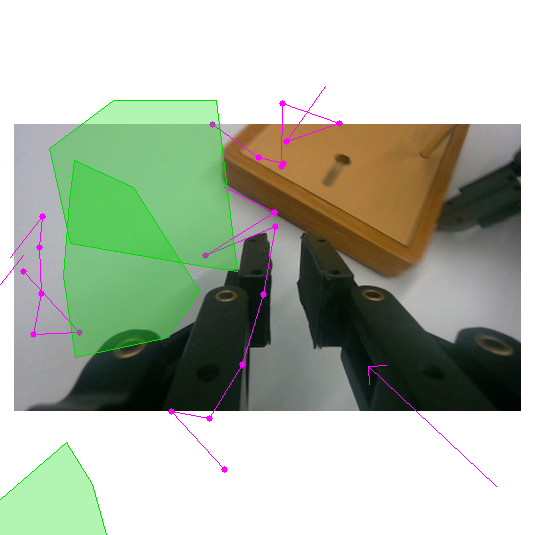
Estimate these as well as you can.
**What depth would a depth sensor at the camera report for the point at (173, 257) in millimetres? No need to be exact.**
141 millimetres

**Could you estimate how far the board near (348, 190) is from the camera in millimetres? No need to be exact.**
148 millimetres

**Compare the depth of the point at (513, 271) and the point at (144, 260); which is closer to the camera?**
The point at (144, 260)

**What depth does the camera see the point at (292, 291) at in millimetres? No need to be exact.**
143 millimetres

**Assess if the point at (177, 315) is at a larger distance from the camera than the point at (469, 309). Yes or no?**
No

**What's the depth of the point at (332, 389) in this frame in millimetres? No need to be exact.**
124 millimetres

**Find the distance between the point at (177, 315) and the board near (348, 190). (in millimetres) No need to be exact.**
115 millimetres

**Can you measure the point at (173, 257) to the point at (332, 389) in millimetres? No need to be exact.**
106 millimetres

